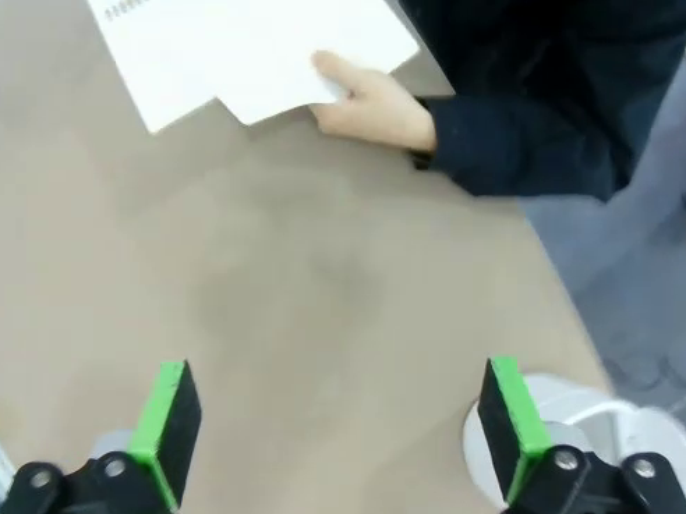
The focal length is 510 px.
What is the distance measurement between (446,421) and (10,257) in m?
0.463

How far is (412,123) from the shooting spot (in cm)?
41.1

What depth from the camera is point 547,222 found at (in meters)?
1.463

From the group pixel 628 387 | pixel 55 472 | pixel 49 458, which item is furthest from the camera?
pixel 628 387

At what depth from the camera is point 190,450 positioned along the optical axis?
0.123 meters

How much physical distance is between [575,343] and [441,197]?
0.724 ft

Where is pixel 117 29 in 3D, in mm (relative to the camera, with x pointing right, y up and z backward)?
(-228, 223, -437)

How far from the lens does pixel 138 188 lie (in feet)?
1.454

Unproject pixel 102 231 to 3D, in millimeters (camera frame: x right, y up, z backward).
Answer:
(-224, 23, -438)

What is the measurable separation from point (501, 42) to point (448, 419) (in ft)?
1.358

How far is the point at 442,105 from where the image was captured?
421mm

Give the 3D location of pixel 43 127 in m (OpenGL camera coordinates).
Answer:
(-0.295, 0.125, -0.428)

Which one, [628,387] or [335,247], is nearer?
[335,247]

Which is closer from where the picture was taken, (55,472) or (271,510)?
(55,472)

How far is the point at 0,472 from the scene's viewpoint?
1.760 feet

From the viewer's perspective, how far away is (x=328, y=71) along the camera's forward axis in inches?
16.54

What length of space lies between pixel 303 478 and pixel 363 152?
319 mm

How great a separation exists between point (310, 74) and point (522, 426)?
41.4 cm

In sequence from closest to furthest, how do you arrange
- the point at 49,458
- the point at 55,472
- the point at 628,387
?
the point at 55,472 < the point at 49,458 < the point at 628,387

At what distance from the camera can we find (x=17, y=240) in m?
0.424

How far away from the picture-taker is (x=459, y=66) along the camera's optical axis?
0.560 meters

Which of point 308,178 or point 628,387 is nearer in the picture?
point 308,178
